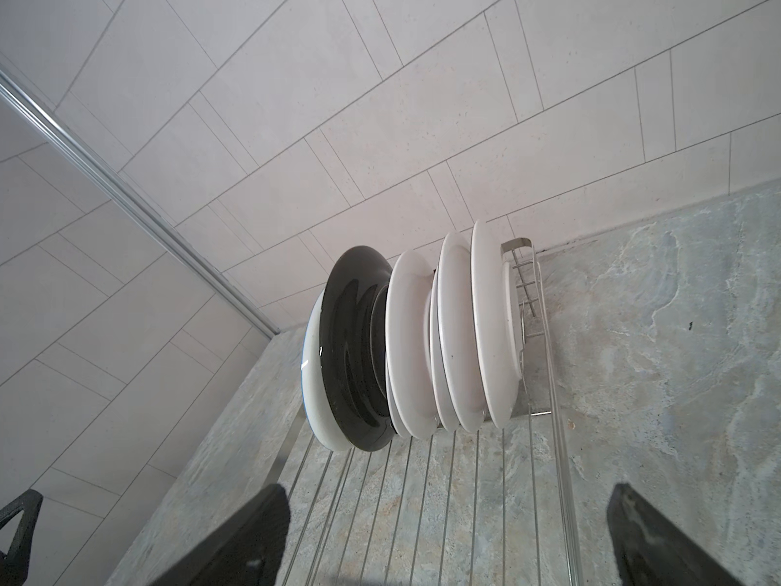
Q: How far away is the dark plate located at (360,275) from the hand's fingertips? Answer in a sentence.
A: The Euclidean distance from the gripper fingertips to the dark plate located at (360,275) is 28.4 centimeters.
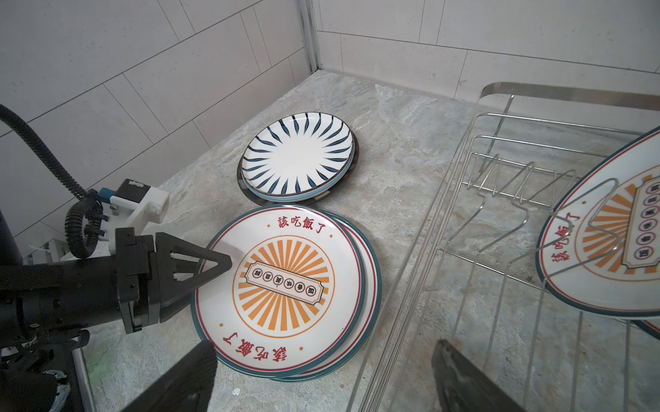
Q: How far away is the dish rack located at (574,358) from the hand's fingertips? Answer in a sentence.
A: The Euclidean distance from the gripper fingertips to the dish rack located at (574,358) is 28.1 centimeters.
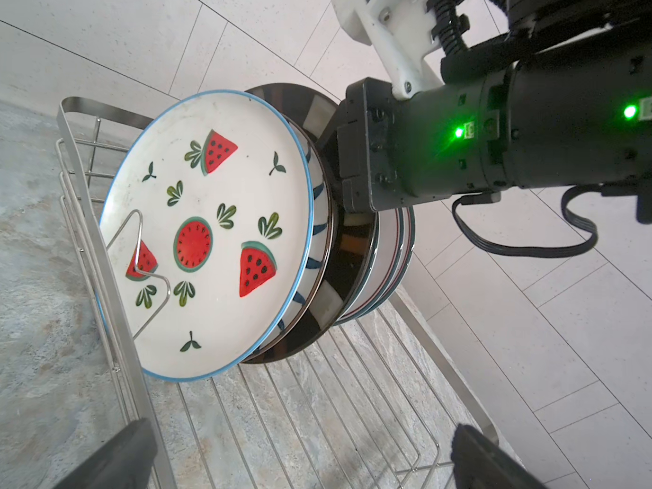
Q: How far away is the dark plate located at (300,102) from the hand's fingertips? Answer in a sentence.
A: The Euclidean distance from the gripper fingertips to the dark plate located at (300,102) is 23.1 centimeters.
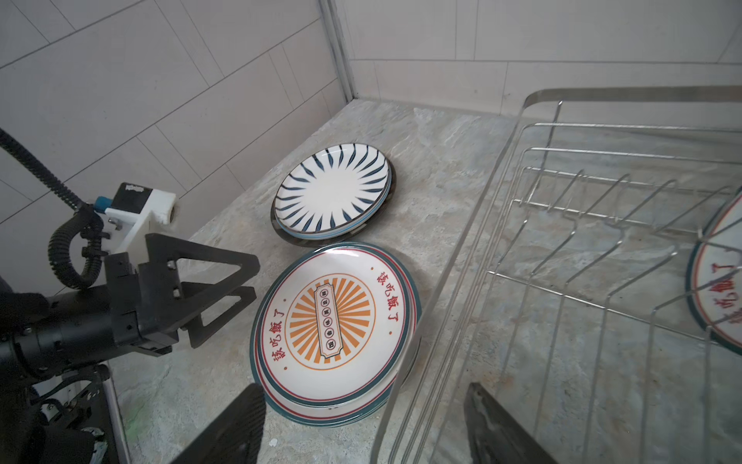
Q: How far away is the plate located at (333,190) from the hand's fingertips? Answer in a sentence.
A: The Euclidean distance from the gripper fingertips to the plate located at (333,190) is 37.5 centimeters.
